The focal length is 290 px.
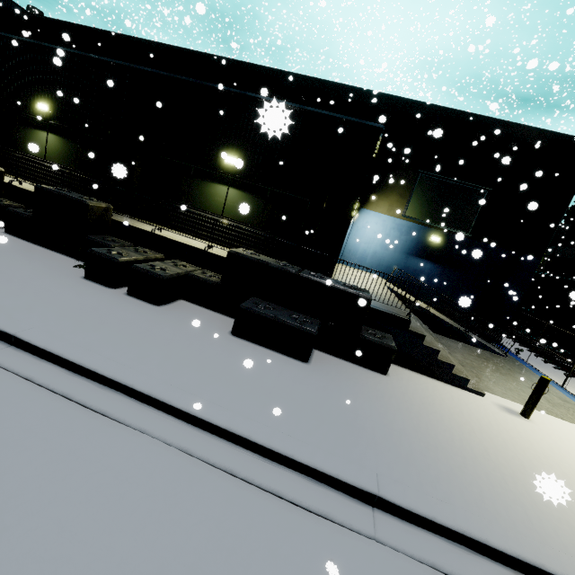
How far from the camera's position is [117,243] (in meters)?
8.77

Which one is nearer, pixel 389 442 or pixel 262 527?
pixel 262 527

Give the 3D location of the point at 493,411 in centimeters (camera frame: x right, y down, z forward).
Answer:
(520, 311, 725)

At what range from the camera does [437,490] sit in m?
4.13

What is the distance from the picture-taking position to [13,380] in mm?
4109

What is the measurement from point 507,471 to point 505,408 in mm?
3231

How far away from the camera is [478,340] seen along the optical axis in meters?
13.8

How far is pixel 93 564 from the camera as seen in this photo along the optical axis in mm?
2492

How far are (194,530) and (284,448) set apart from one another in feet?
4.58

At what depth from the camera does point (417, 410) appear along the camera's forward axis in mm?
6164

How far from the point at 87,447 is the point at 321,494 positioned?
116 inches

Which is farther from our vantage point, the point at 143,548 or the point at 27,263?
the point at 27,263

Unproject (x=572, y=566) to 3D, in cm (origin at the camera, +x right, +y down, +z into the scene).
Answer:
(350, 342, 352)

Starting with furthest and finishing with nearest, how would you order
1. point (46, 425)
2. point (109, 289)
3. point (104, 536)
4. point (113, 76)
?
point (113, 76), point (109, 289), point (46, 425), point (104, 536)

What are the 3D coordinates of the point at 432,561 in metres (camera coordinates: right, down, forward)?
(1.67, 3.16, 3.31)

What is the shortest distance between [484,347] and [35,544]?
16159 mm

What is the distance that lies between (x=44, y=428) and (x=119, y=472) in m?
1.18

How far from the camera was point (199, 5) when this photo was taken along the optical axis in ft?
10.6

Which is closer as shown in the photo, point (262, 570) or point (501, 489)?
point (262, 570)

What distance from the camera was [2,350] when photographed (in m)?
4.50

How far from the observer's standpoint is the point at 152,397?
426 cm

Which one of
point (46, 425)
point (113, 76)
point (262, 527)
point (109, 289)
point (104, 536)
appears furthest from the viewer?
point (113, 76)

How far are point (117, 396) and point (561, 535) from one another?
21.6ft
